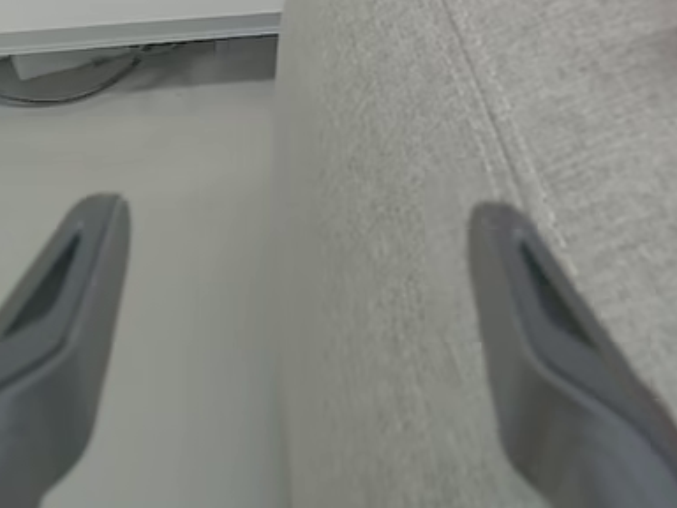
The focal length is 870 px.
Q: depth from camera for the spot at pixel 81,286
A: 3.5 in
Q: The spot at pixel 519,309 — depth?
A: 3.4 in
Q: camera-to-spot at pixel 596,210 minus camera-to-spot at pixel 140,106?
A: -21.6 in
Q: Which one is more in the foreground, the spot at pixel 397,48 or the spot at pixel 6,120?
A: the spot at pixel 397,48
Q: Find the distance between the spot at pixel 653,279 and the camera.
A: 5.7 in
